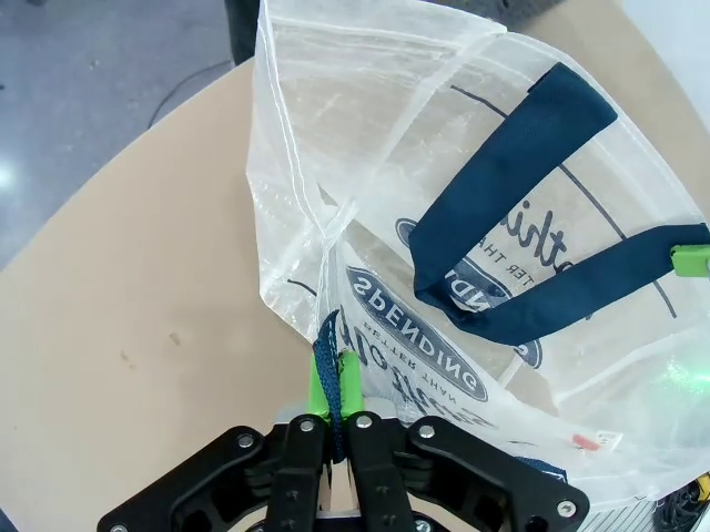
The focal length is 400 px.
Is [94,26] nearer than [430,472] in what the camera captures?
No

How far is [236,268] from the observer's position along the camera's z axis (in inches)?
14.00

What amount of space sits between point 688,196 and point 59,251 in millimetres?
502

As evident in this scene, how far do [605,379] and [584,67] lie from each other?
1.375 ft

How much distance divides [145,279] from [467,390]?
295 millimetres

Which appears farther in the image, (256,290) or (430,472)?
(256,290)

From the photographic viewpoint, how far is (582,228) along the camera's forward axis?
0.19m

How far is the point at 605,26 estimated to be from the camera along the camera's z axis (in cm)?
45.3

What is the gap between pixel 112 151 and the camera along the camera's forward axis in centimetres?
120.6

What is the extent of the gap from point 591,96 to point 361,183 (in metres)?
0.15

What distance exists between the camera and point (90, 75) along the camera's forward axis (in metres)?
1.22

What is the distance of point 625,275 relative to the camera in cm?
19.0

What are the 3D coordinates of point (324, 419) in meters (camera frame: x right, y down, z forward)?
(-0.009, 0.044, 0.115)

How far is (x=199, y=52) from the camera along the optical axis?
126.8 centimetres

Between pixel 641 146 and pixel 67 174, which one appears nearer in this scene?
pixel 641 146

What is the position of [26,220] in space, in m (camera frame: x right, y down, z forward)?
(-1.239, -0.196, 1.149)

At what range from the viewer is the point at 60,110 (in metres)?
1.19
